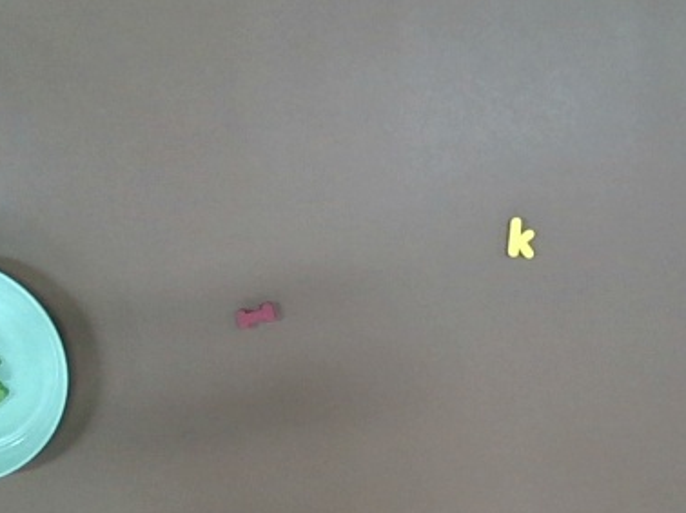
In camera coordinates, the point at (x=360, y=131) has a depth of 595 mm.
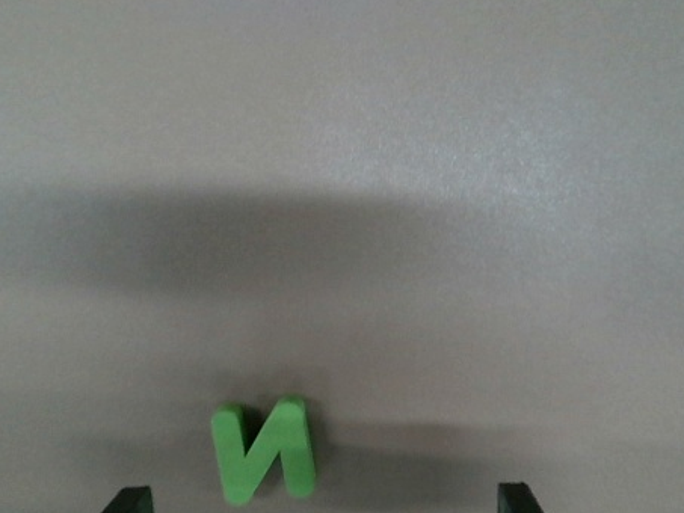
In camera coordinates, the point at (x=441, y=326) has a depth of 183 mm.
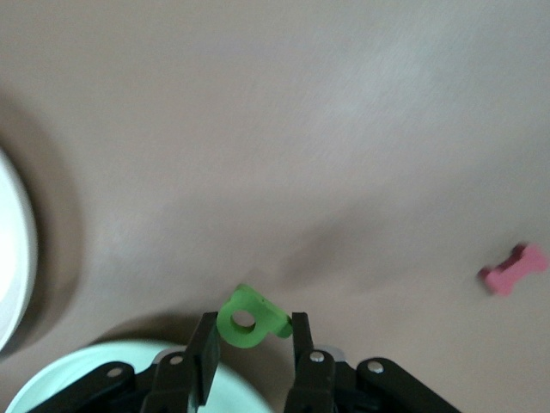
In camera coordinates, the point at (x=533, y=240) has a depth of 194 mm.
